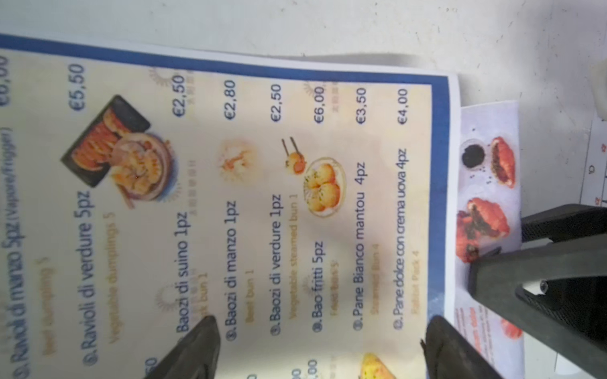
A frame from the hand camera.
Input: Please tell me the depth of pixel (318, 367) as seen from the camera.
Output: About 5.0 in.
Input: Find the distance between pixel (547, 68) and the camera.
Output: The depth is 6.0 in.
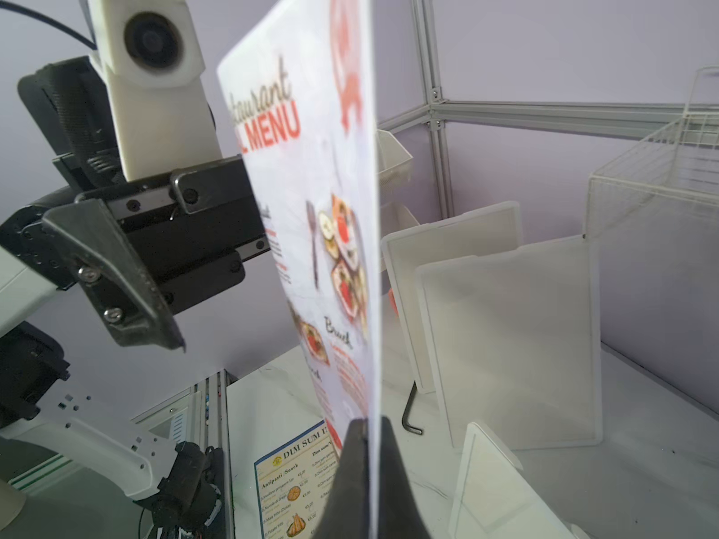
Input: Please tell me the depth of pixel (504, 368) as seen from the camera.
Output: About 17.3 in.
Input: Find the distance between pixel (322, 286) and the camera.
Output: The depth is 3.9 in.
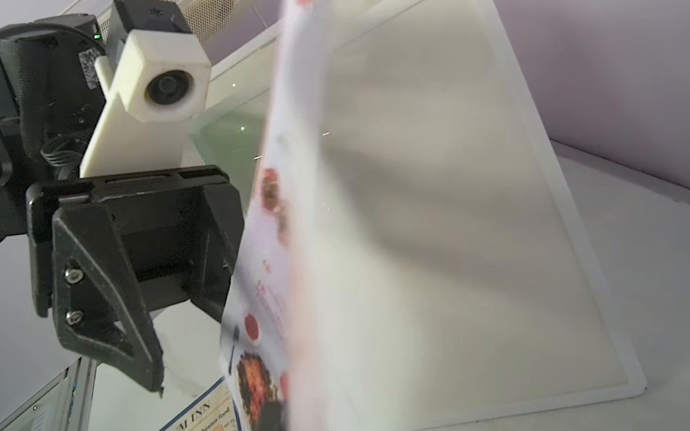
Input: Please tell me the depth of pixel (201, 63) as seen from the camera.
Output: About 6.9 in.
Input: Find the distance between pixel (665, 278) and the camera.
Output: The depth is 15.7 in.
